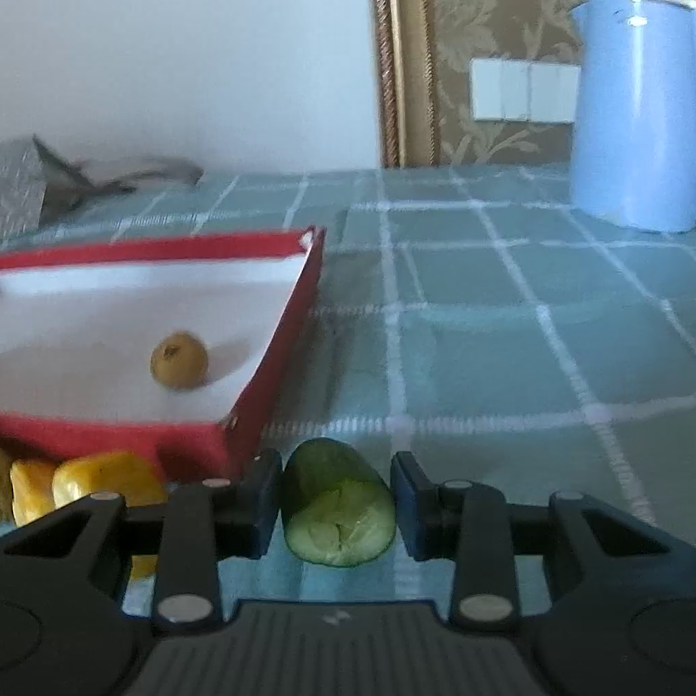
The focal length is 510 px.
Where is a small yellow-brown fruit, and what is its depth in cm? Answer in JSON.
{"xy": [180, 358], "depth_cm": 23.6}
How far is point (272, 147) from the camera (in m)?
0.785
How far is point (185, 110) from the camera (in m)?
0.755
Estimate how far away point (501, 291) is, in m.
0.320
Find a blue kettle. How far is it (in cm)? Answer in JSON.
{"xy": [646, 163], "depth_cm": 39.2}
